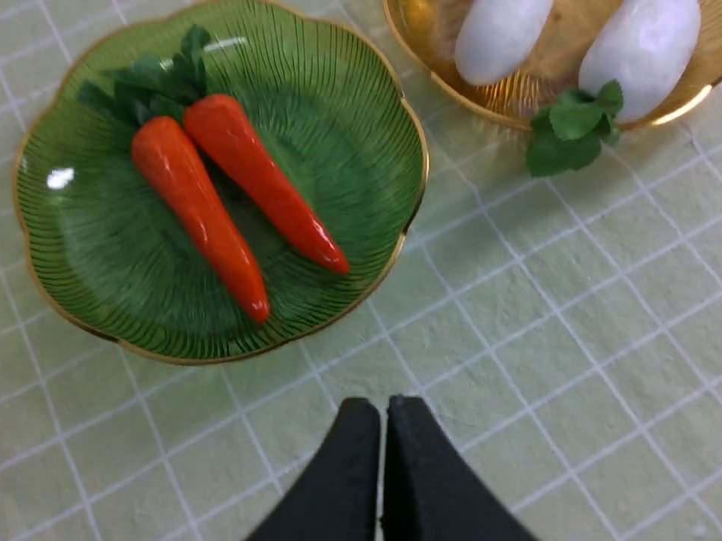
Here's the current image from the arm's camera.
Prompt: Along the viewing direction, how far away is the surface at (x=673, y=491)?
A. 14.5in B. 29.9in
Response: A.

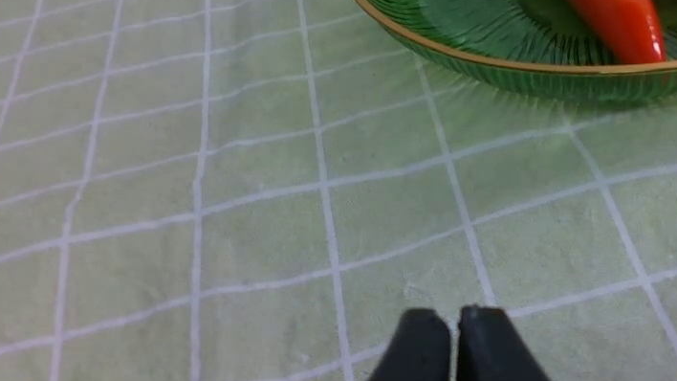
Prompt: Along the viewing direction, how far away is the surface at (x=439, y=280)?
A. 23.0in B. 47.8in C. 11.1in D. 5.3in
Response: C.

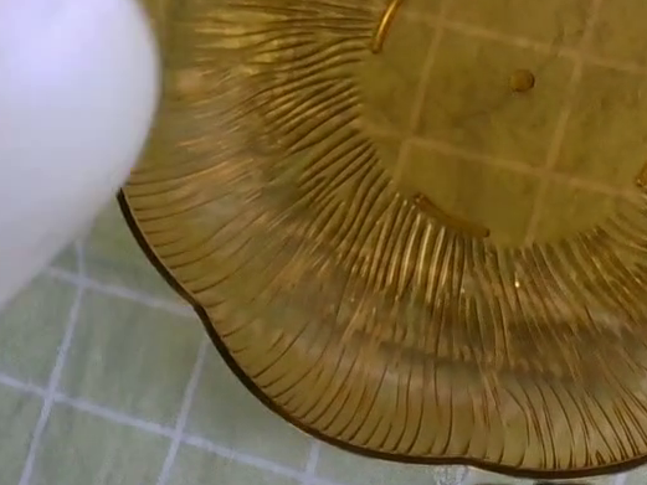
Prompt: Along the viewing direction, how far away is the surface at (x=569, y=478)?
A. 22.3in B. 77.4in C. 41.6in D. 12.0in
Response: D.

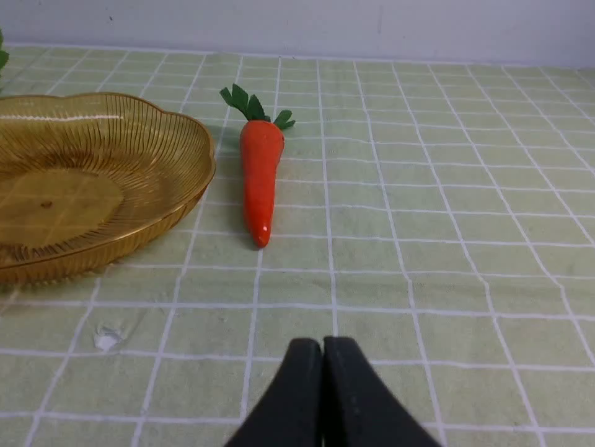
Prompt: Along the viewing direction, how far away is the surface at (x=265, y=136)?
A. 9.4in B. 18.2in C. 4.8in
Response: B.

